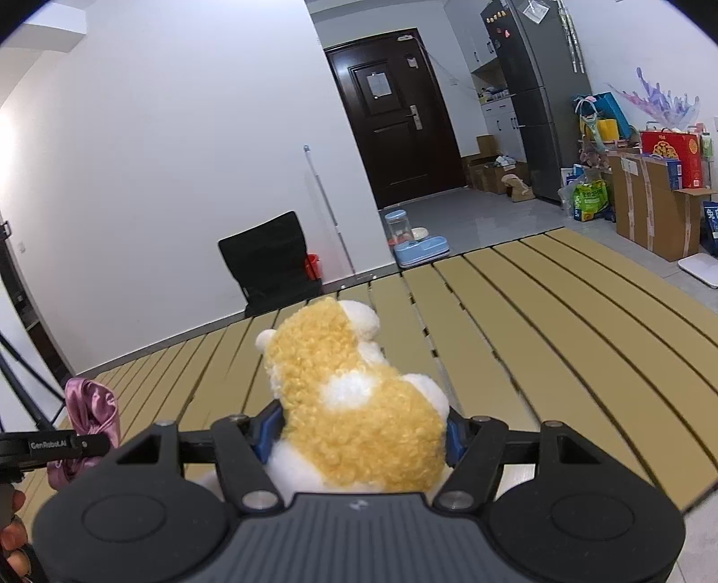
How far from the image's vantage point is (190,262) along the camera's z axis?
5.761ft

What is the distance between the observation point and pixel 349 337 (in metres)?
0.124

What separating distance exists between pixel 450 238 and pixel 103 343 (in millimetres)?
2723

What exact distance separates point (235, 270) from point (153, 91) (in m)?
1.280

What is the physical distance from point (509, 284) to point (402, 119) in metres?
3.710

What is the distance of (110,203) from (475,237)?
2420 mm

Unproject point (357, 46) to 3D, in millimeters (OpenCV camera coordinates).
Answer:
(-30, -3236, 2873)

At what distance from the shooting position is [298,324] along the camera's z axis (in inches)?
5.09

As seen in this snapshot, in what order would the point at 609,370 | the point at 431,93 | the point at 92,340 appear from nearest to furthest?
the point at 609,370, the point at 92,340, the point at 431,93

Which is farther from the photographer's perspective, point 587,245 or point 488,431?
point 587,245

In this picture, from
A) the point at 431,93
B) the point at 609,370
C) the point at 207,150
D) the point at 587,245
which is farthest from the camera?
the point at 431,93

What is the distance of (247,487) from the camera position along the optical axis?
6.0cm

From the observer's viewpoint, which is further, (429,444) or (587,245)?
(587,245)

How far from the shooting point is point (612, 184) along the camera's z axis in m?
1.610

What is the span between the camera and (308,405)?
10.7 cm

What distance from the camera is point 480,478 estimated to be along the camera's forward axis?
6.3 cm

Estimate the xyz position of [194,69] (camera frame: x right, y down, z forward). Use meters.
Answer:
(-0.895, -1.379, 1.237)

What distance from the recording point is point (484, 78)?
2911 millimetres

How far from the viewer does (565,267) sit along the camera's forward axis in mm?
425

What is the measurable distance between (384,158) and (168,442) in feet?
13.106

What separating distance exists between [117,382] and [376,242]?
56.27 inches

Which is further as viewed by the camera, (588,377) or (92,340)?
(92,340)

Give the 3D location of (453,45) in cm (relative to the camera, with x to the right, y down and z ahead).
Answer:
(110.6, -332.4, 280.8)
